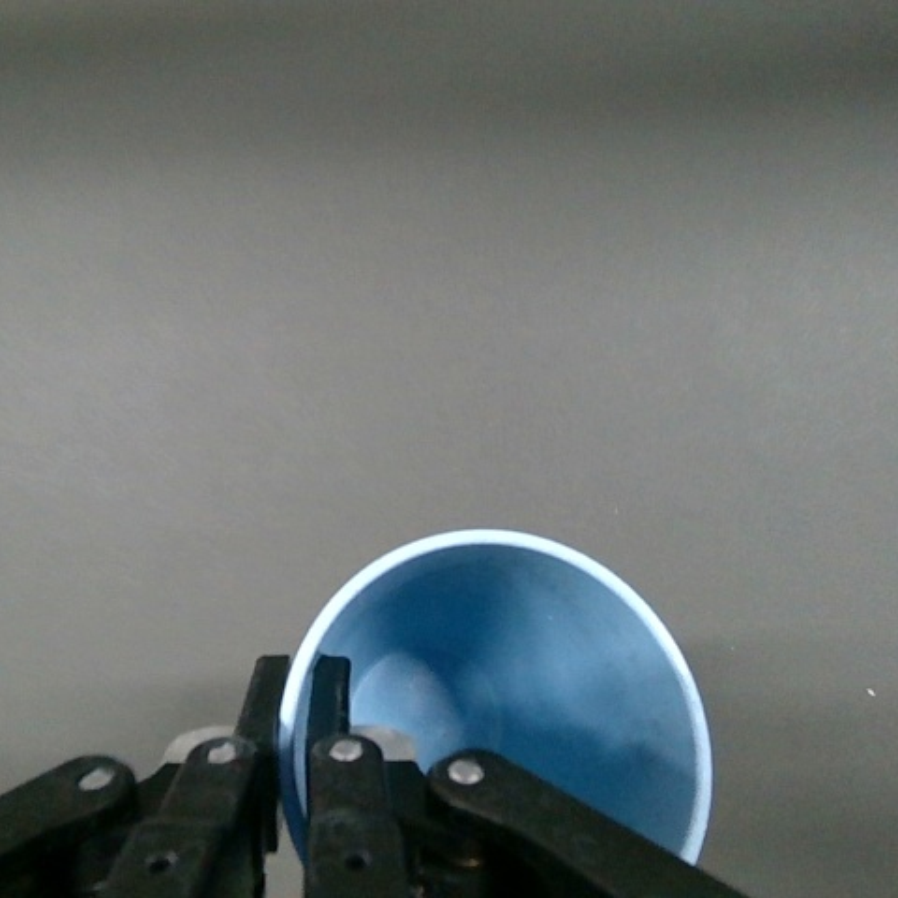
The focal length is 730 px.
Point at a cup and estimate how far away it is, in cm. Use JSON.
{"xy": [534, 676], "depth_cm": 19.5}
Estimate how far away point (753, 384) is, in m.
0.365
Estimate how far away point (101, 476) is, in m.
0.389
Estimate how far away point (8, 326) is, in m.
0.403
